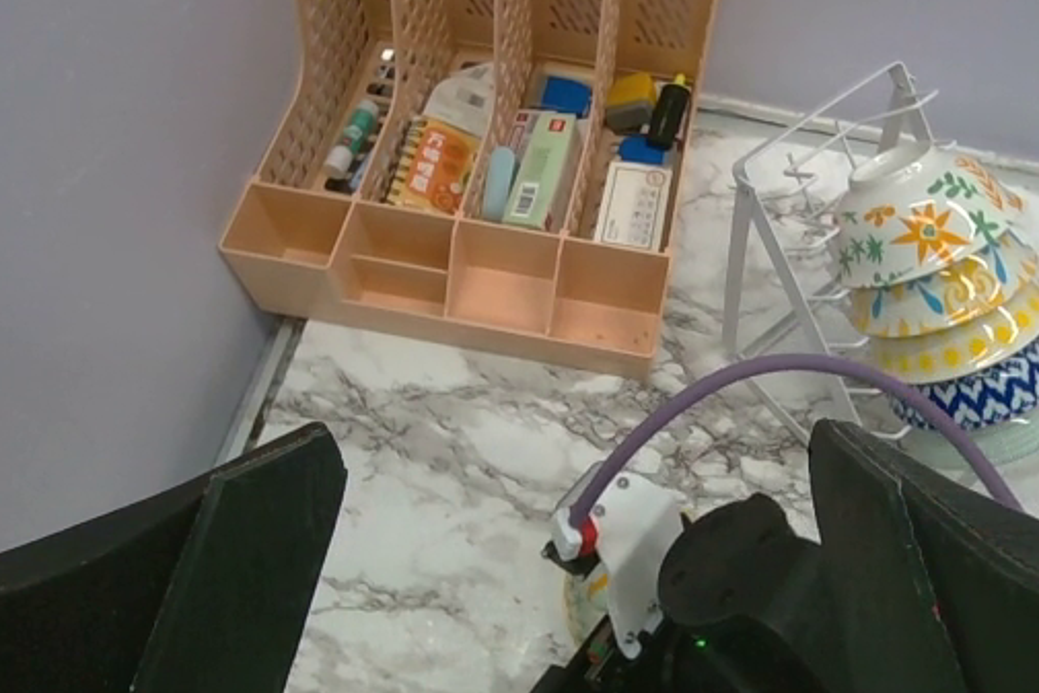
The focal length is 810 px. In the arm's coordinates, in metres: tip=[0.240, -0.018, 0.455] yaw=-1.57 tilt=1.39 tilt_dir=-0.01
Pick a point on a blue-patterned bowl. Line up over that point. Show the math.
Blue-patterned bowl: at (1007, 389)
Spot straight below the gripper: (564, 691)
Error right in the image ~ 0.267 m
Error up in the image ~ 0.155 m
Image right, in the arm's axes = (cos(yaw), sin(yaw)) = (cos(-1.57), sin(-1.57)) = (0.001, -1.000)
Image up, in the arm's axes = (-sin(yaw), cos(yaw)) = (1.000, 0.001)
Move = error right * image right + error up * image up = 0.267 * (0.001, -1.000) + 0.155 * (1.000, 0.001) = (0.155, -0.267) m
New position = tip + move = (0.240, -0.018) + (0.155, -0.267) = (0.395, -0.285) m
Distance to move = sqrt(0.155**2 + (-0.267)**2) = 0.309 m
Lined up to begin with (within 0.02 m)? 0.309 >= 0.02, so no
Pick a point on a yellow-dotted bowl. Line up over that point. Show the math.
Yellow-dotted bowl: at (974, 346)
Spot straight below the gripper: (564, 691)
Error right in the image ~ 0.241 m
Error up in the image ~ 0.173 m
Image right, in the arm's axes = (cos(yaw), sin(yaw)) = (cos(-1.57), sin(-1.57)) = (0.001, -1.000)
Image up, in the arm's axes = (-sin(yaw), cos(yaw)) = (1.000, 0.001)
Move = error right * image right + error up * image up = 0.241 * (0.001, -1.000) + 0.173 * (1.000, 0.001) = (0.173, -0.241) m
New position = tip + move = (0.240, -0.018) + (0.173, -0.241) = (0.413, -0.259) m
Distance to move = sqrt(0.173**2 + (-0.241)**2) = 0.297 m
Lined up to begin with (within 0.02 m)? 0.297 >= 0.02, so no
